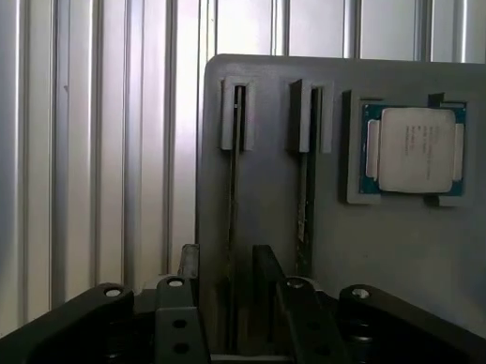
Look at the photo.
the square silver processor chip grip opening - 38 mm
